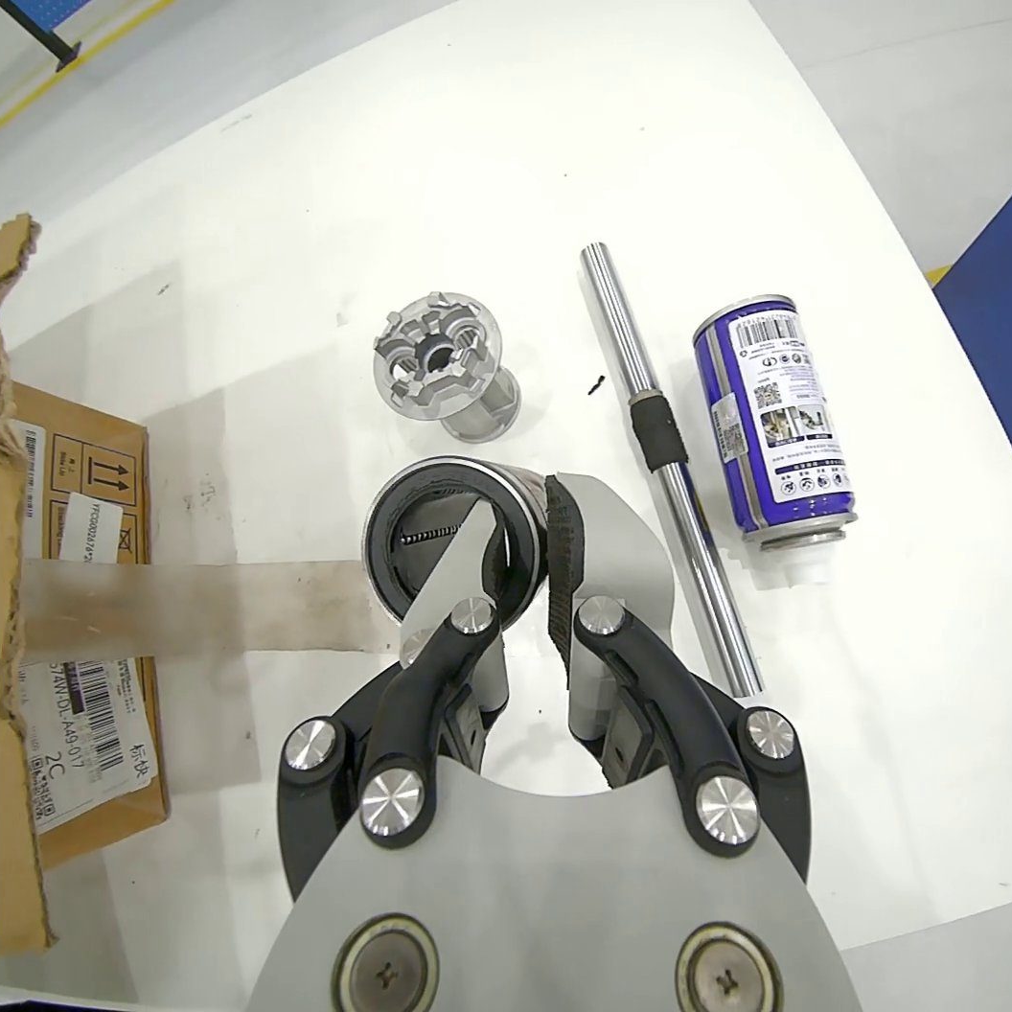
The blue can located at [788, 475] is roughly 4.2 cm across.
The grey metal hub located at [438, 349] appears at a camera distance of 19.7 cm.
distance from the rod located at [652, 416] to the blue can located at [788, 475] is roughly 6.7 cm
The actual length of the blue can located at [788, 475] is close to 9.6 cm.
